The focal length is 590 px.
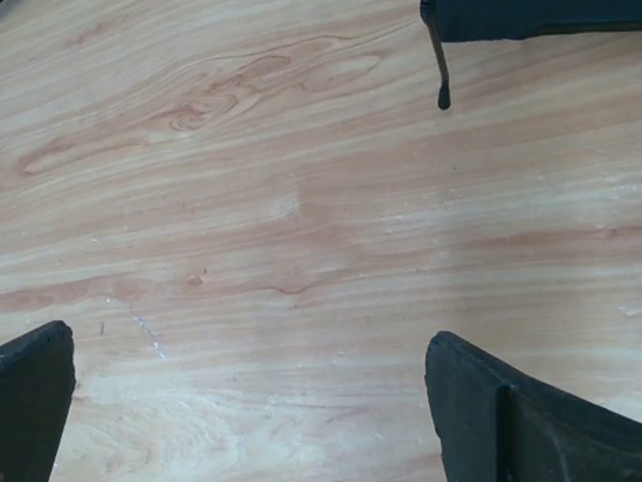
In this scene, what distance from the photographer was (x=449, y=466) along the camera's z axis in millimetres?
128

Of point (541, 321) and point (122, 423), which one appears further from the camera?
point (122, 423)

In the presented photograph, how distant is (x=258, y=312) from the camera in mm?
309

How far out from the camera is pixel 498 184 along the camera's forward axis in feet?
0.905

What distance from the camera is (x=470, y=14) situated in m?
0.217

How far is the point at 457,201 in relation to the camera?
11.06 inches

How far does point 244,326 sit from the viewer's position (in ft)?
1.020

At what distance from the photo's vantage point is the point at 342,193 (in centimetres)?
30.3

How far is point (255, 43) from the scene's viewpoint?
33.9 cm

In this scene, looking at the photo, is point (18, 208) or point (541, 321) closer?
point (541, 321)

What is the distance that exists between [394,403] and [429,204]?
9.5 centimetres

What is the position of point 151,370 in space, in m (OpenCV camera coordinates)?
(-0.098, 0.074, 0.328)

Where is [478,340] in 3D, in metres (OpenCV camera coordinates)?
(0.070, 0.045, 0.267)

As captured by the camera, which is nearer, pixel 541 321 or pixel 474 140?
pixel 541 321

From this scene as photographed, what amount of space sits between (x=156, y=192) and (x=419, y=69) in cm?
16.4

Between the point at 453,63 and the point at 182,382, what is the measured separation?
0.714 ft

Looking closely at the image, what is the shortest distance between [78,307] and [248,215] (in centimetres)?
12.9

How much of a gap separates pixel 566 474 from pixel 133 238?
309 millimetres

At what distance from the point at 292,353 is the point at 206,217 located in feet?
0.307

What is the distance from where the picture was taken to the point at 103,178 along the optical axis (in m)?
0.364

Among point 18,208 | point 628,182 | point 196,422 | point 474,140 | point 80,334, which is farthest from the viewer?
point 18,208

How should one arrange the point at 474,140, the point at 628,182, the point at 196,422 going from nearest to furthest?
1. the point at 628,182
2. the point at 474,140
3. the point at 196,422

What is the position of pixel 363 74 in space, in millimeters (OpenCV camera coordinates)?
(21, -86, 310)
